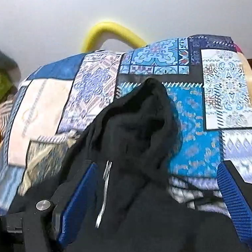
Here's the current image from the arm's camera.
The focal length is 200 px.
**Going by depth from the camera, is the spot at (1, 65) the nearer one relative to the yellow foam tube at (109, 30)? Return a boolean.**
False

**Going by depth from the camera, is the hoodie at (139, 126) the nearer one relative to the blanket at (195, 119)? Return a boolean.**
True

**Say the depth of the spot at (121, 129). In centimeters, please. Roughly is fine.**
That's 38 cm.

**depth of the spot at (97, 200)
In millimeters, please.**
Somewhere near 332 mm.

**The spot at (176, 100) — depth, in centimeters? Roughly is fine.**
The depth is 50 cm.

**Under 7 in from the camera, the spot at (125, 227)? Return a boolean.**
False

